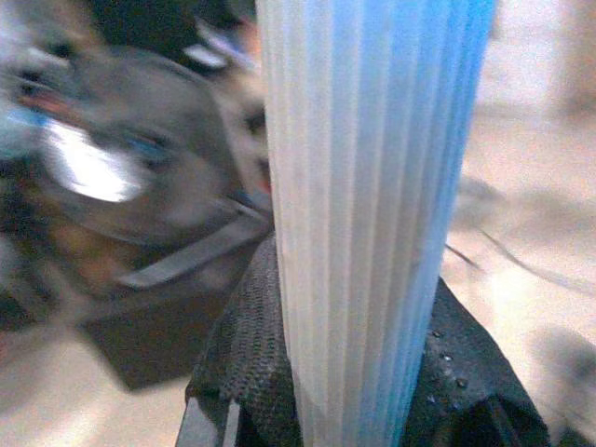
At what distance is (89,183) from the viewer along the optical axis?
0.845 m

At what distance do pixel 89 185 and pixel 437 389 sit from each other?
939 mm

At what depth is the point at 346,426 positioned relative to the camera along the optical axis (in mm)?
62

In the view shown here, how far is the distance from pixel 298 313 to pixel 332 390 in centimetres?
1.4

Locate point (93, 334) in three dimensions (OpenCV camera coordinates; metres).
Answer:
(-0.498, 0.268, 0.894)

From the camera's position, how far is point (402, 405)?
0.206 feet

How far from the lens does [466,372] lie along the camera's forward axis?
5.6cm

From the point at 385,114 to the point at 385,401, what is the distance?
4.5cm

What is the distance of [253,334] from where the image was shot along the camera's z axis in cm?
6.0

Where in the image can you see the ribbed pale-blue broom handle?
(372, 205)

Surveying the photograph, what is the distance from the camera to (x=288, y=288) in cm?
5.7

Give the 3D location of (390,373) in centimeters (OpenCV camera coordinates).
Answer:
(1.4, 2.3, 5.8)

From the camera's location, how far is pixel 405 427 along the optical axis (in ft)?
0.219

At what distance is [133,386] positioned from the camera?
97.6cm

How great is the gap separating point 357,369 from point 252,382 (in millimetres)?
16
